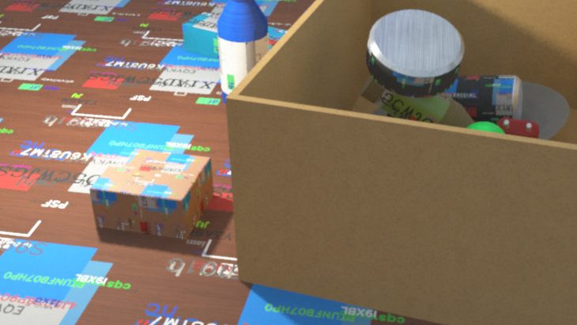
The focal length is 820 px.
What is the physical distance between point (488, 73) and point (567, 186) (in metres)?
0.42

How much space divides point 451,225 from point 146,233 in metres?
0.29

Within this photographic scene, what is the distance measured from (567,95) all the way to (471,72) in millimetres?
110

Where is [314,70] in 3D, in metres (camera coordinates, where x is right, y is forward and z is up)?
(0.025, 0.776, 0.087)

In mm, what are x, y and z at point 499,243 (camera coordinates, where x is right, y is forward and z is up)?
(150, 580, -57)

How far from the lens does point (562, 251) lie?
0.57 meters

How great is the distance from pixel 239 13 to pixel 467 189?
16.50 inches

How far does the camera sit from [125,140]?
89.3 cm

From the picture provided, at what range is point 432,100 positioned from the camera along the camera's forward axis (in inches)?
29.68

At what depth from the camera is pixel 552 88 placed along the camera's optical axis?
92.2 centimetres

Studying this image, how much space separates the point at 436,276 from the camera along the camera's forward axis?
0.61m

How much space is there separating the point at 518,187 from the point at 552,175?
2.4 centimetres

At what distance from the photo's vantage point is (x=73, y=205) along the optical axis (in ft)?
2.59

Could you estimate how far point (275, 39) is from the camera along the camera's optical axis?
1.02m

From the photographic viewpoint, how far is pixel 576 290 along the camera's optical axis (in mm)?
578

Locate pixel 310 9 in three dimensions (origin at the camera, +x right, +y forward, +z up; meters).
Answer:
(0.020, 0.746, 0.139)

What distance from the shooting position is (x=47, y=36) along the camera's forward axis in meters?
1.15
